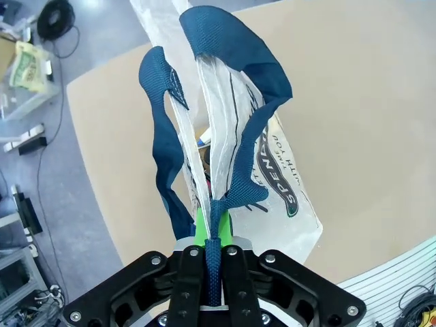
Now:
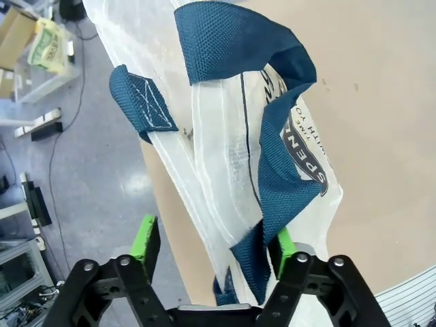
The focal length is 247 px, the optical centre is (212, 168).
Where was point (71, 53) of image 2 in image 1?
[49, 72]
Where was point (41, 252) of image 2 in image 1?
[34, 258]
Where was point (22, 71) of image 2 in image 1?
[7, 90]
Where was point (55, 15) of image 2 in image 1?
[34, 34]
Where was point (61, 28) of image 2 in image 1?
[39, 48]
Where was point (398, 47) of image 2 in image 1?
[317, 62]
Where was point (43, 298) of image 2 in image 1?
[39, 302]
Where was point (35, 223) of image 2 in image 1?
[28, 232]
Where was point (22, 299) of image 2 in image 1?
[19, 303]
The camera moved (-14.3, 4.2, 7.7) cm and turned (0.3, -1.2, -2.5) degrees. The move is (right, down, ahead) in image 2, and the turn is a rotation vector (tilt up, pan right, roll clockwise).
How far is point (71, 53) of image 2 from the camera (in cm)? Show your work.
Match in image 1: (49, 72)
Lens distortion: too large to triangulate
Estimated depth ≈ 127.7 cm
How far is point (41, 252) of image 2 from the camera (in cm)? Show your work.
Match in image 1: (34, 258)
Lens distortion: too large to triangulate
Estimated depth ≈ 172.7 cm
